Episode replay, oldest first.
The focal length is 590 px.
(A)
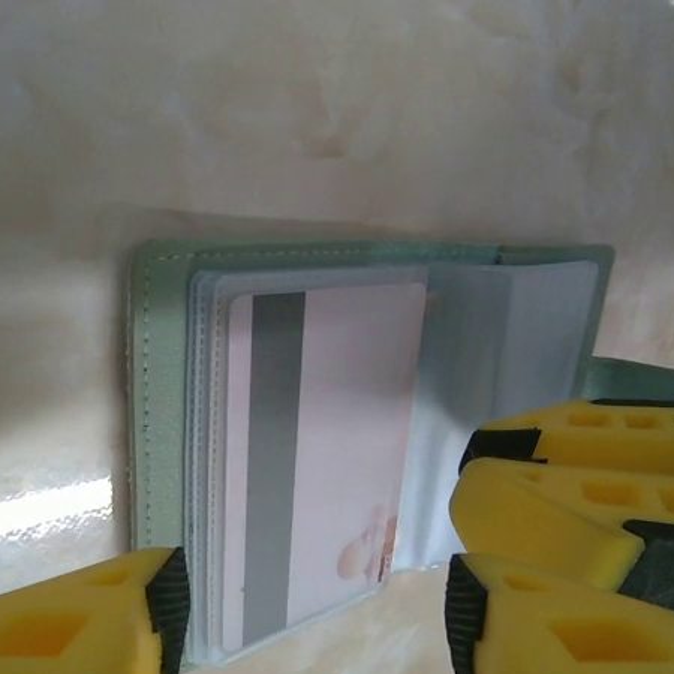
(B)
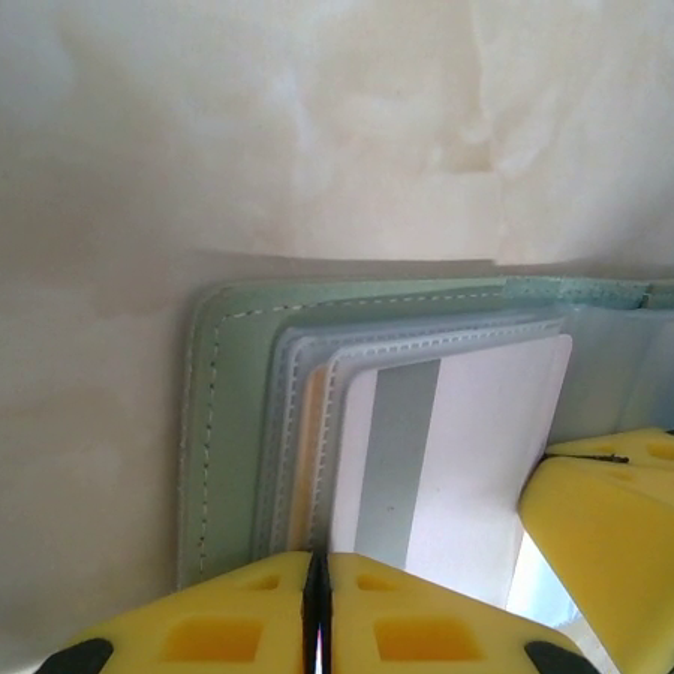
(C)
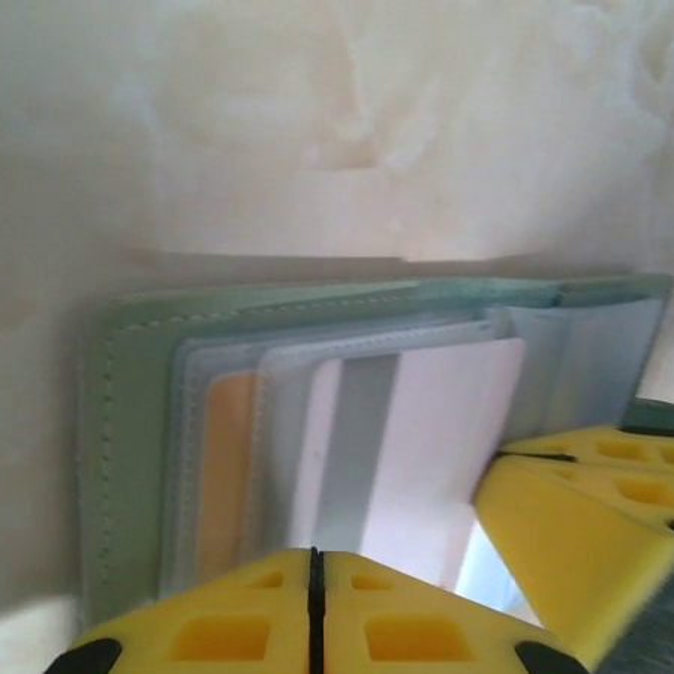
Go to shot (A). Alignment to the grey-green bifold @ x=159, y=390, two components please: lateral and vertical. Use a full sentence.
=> To point right at the grey-green bifold @ x=159, y=390, I need to shift 3.3 cm to the left and 1.4 cm up.
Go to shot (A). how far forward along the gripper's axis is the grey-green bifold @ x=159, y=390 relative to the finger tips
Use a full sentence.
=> Counting only the direction the gripper points, the grey-green bifold @ x=159, y=390 is ahead of the jaw tips by 3.6 cm.
